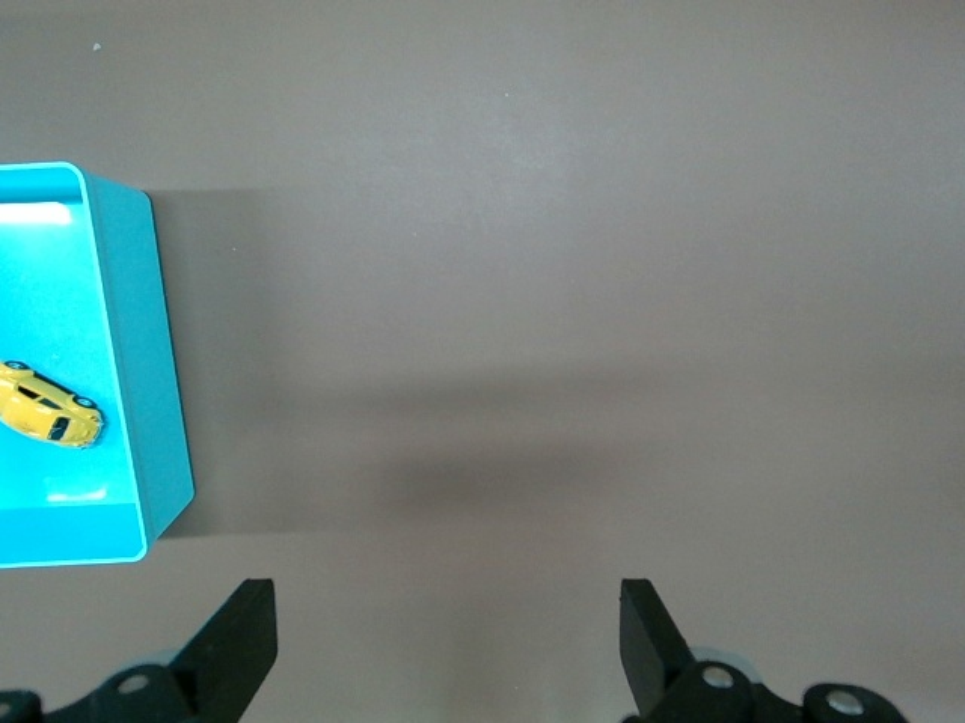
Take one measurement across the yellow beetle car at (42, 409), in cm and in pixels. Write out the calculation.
Physical size ≈ 5.1 cm
Edges: (29, 435), (57, 384)
Size in pixels = √((57 − 29)² + (435 − 384)²) = 58 px
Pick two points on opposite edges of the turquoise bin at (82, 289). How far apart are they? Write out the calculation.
Physical size ≈ 32.3 cm
Edges: (96, 178), (96, 562)
Size in pixels = 562 − 178 = 384 px
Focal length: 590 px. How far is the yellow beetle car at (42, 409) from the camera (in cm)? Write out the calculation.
Distance = focal length × physical size ÷ size in pixels = 590 × 5.1 ÷ 58 = 51.9 cm
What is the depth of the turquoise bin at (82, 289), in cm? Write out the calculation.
Distance = focal length × physical size ÷ size in pixels = 590 × 32.3 ÷ 384 = 49.6 cm
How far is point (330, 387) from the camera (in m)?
0.56
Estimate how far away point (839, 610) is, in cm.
60.4
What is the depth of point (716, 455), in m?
0.57
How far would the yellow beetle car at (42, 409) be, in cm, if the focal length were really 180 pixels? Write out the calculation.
Distance = focal length × physical size ÷ size in pixels = 180 × 5.1 ÷ 58 = 15.8 cm
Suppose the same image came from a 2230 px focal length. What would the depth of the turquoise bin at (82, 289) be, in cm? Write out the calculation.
Distance = focal length × physical size ÷ size in pixels = 2230 × 32.3 ÷ 384 = 187.6 cm
